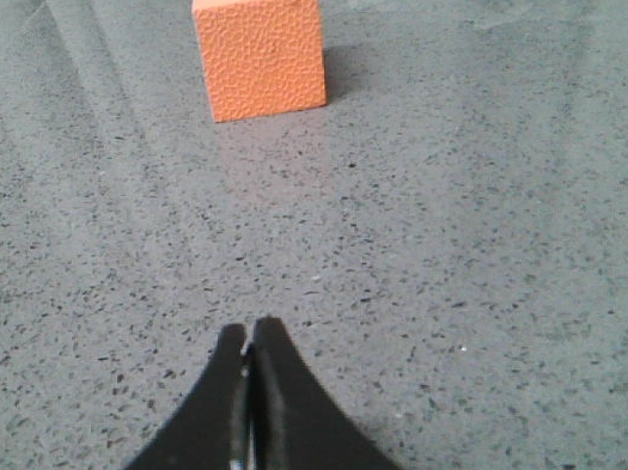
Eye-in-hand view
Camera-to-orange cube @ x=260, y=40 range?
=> Approximately 0.286 m.
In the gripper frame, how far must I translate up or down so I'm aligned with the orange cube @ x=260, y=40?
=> Up 0.045 m.
